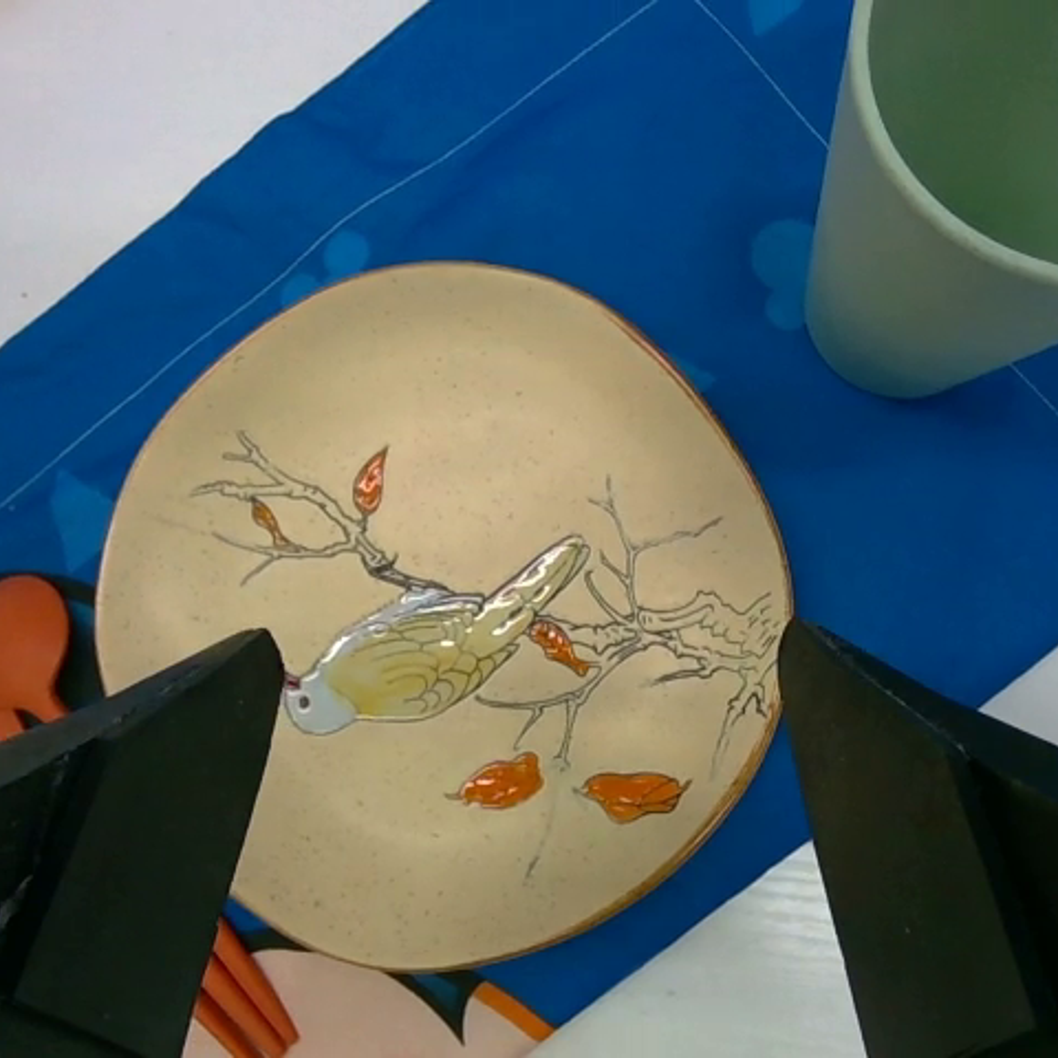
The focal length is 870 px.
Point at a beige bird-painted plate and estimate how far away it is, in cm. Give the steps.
Location: (444, 441)
Opposite edges: (268, 322), (628, 902)
Size in the image = √((628 − 268)² + (902 − 322)²) = 683 px
True size ≈ 19.7 cm
Distance from the camera = focal length × true size / size in the image = 870 × 19.7 / 683 = 25.1 cm
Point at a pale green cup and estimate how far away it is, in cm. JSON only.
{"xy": [1017, 199], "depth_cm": 23.6}
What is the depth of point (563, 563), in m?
0.263
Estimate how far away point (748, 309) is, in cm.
27.3
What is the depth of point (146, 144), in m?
0.302
